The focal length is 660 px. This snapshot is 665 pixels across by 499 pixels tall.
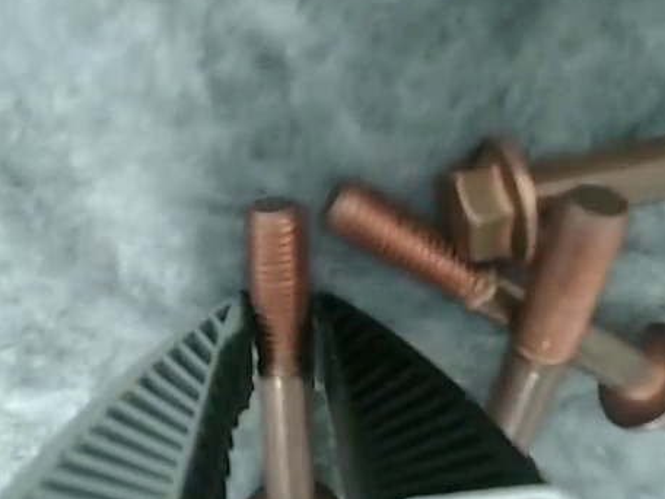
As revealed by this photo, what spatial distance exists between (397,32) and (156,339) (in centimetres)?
7.1

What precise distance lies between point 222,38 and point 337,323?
5.2cm

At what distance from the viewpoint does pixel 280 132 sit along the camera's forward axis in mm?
108

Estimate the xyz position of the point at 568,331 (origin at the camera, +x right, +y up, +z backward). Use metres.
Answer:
(0.037, -0.013, -0.105)

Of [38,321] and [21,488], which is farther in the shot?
[38,321]

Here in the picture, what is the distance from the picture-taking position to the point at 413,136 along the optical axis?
109mm

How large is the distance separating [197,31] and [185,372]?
5.3 centimetres

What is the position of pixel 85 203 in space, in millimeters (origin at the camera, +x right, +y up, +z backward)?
(-42, 8, -111)

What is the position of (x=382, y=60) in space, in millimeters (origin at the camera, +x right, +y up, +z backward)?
(8, 29, -103)

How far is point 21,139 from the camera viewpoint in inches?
4.22

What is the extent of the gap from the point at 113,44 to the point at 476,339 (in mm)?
83

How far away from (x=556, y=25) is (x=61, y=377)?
4.28 inches

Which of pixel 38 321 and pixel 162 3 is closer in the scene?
pixel 162 3

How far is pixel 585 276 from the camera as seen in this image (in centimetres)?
9.8

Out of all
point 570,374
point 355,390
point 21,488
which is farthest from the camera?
point 570,374

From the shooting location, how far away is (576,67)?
0.104 metres

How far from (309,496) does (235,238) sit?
0.184 feet

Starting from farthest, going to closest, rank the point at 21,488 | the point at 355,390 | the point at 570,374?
1. the point at 570,374
2. the point at 355,390
3. the point at 21,488

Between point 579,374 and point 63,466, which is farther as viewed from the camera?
point 579,374

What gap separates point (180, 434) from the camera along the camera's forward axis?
95 millimetres

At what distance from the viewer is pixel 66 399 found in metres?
0.131

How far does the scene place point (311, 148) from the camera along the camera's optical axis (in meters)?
0.109

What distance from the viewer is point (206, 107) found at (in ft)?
0.345
